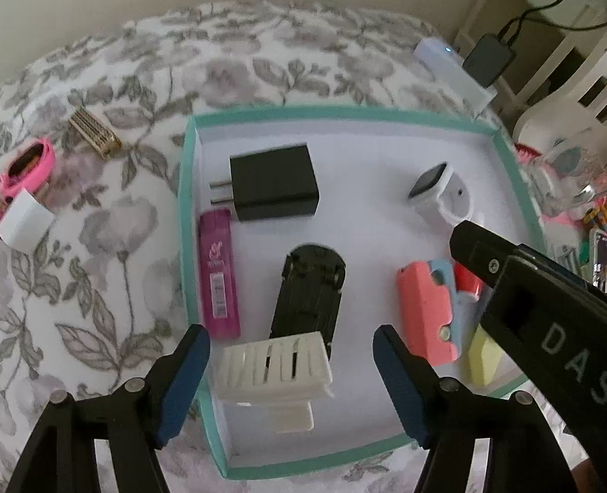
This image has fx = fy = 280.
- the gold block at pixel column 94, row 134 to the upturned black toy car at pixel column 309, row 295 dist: 218 mm
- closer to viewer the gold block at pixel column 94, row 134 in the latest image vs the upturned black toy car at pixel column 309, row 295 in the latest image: The upturned black toy car
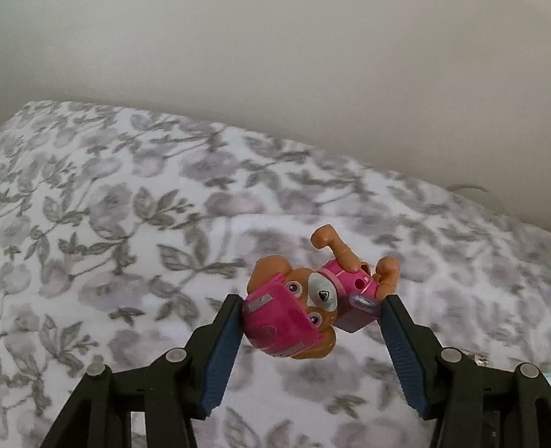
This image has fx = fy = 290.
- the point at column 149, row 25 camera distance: 342 mm
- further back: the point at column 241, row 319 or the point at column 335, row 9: The point at column 335, row 9
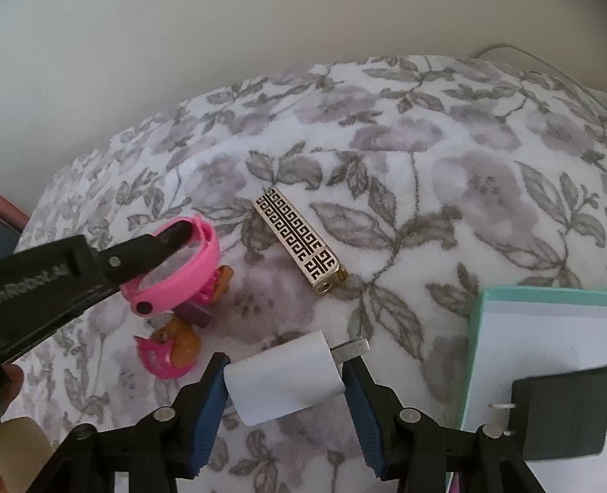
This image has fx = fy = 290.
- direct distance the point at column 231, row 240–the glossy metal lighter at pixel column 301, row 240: 63 mm
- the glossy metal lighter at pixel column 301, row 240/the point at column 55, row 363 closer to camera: The glossy metal lighter at pixel column 301, row 240
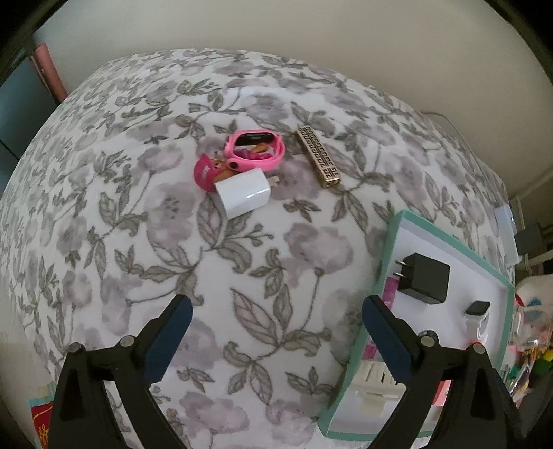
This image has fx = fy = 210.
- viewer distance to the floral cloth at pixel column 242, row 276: 188 mm
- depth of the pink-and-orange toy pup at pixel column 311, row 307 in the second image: 107 mm
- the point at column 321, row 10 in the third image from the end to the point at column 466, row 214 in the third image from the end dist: 355 mm
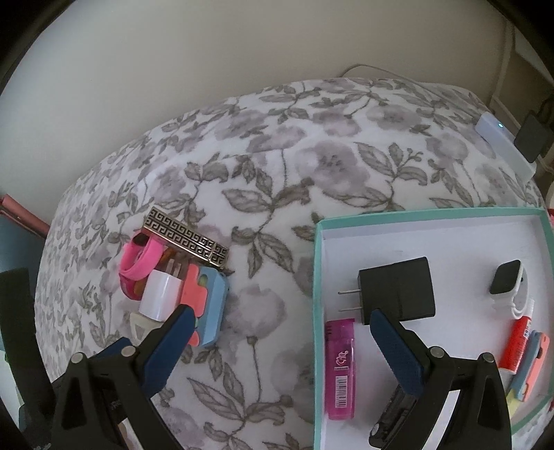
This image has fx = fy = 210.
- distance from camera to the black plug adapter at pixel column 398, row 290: 120 mm
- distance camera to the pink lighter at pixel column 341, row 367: 126 mm
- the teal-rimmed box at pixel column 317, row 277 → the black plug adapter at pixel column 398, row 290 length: 55 mm
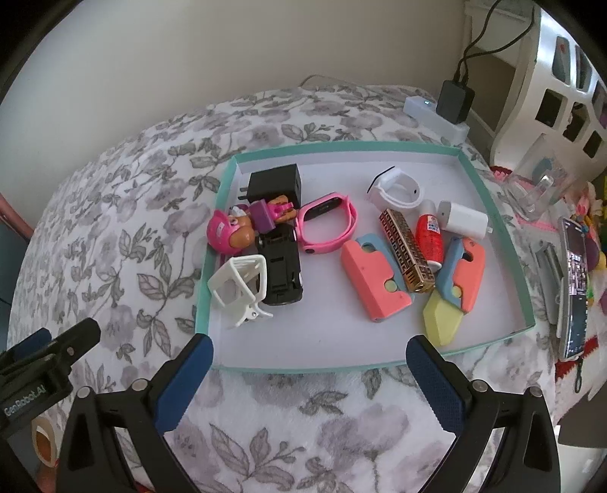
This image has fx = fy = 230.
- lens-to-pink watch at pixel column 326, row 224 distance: 224 mm
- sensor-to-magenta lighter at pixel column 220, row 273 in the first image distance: 160 mm
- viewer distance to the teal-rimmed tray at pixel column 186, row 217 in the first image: 154 mm
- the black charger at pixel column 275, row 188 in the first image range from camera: 162 mm
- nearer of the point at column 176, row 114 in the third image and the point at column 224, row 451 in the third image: The point at column 224, row 451 in the third image
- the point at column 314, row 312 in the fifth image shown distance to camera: 130 mm
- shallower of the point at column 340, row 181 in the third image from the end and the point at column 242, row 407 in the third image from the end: The point at column 242, row 407 in the third image from the end
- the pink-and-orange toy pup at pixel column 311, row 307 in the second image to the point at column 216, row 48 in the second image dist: 396 mm
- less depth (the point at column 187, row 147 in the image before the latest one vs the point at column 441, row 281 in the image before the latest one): The point at column 441, row 281 in the image before the latest one
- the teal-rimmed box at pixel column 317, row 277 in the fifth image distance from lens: 138 mm
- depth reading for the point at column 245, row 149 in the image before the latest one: 240 mm
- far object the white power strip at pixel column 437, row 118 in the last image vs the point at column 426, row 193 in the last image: The white power strip at pixel column 437, row 118 in the last image
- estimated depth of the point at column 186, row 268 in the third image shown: 133 mm
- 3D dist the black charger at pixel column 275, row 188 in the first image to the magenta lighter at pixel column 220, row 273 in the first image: 59 mm
